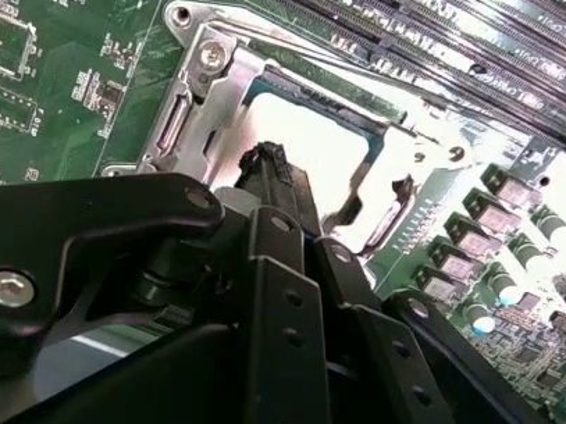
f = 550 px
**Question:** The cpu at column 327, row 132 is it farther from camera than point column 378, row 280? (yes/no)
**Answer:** no

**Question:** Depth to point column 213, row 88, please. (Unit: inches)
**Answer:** about 6.3 in

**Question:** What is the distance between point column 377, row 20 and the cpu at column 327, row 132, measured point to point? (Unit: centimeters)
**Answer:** about 3.4 cm

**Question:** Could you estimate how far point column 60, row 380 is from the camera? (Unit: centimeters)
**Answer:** about 18.9 cm

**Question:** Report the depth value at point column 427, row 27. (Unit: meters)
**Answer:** about 0.160 m

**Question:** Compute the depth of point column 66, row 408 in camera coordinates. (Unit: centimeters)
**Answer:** about 6.3 cm

